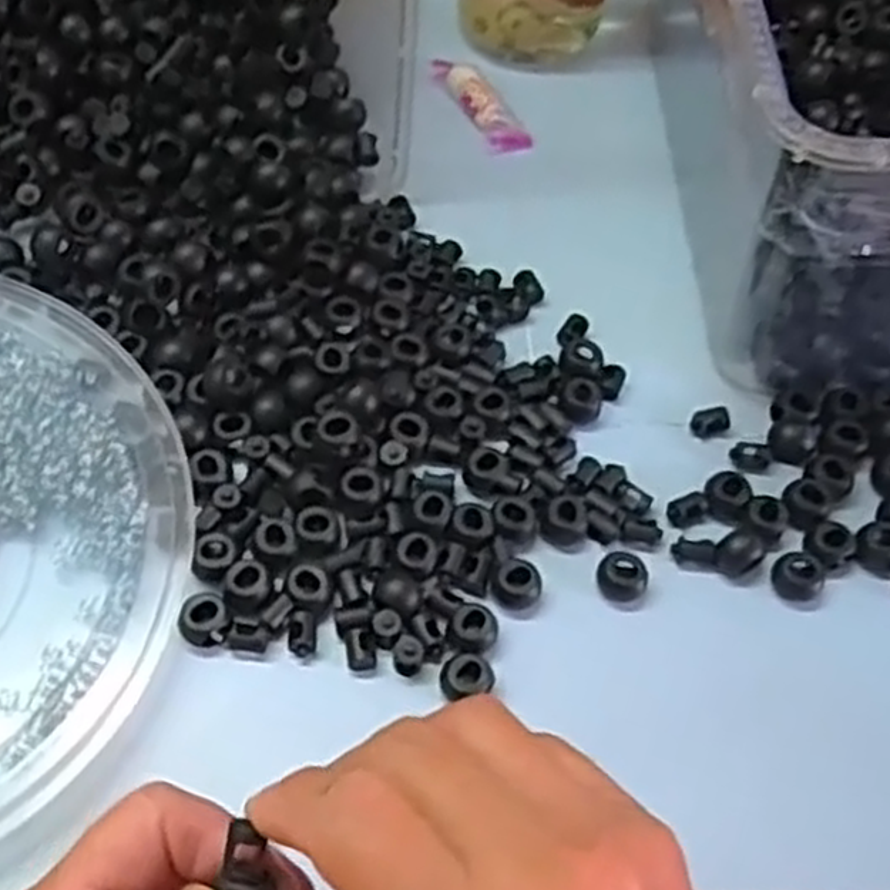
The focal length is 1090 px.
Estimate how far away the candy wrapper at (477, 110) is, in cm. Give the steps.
Opposite edges: (445, 60), (519, 151)
Physical span ~ 5.6 cm
Span in the image = sqrt((519 - 445)**2 + (151 - 60)**2) = 117 px
Depth = focal length * physical span / span in the image = 1090 * 5.6 / 117 = 52.2 cm
